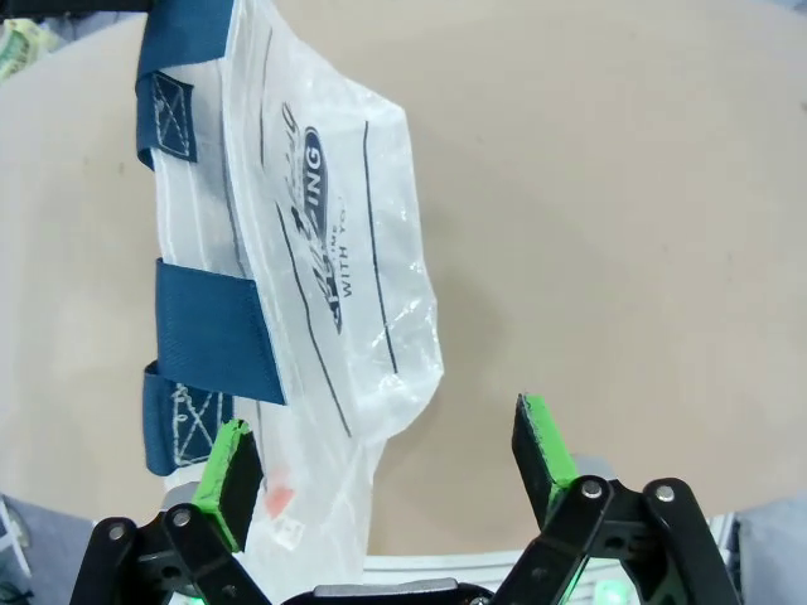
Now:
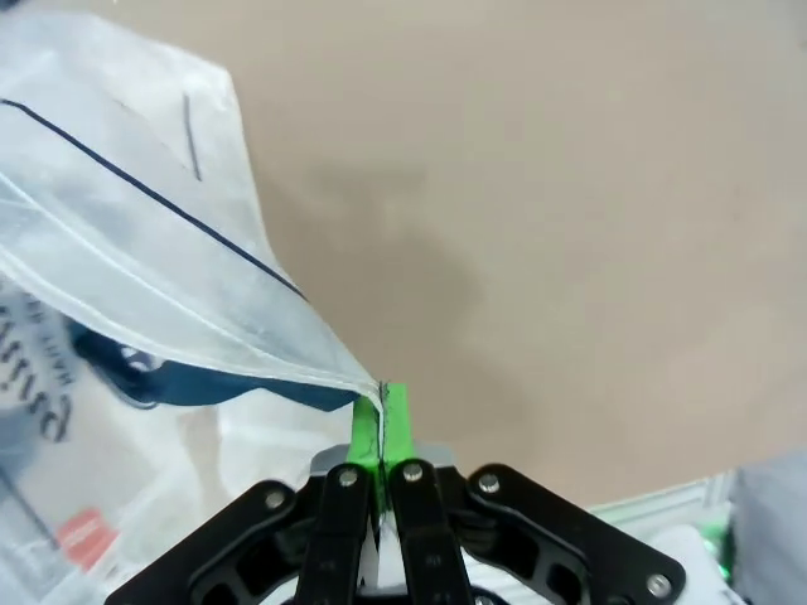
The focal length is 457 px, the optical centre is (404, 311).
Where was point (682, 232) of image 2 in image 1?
[672, 288]
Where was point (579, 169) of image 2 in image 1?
[576, 229]
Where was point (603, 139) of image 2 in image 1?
[599, 202]
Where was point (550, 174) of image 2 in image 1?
[549, 234]
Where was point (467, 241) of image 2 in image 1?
[471, 292]
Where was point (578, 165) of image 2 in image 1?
[575, 226]
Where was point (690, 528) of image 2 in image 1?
hidden
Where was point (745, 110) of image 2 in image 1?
[740, 171]
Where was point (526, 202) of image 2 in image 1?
[526, 258]
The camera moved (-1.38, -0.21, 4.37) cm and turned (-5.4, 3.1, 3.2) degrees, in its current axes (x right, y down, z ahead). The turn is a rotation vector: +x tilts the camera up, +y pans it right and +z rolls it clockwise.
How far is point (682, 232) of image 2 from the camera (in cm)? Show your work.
Match in image 1: (672, 288)
Lens distortion: too large to triangulate
Estimated depth ≈ 34.4 cm
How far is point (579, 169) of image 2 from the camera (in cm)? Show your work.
Match in image 1: (576, 229)
Lens distortion: too large to triangulate
Estimated depth ≈ 33.7 cm
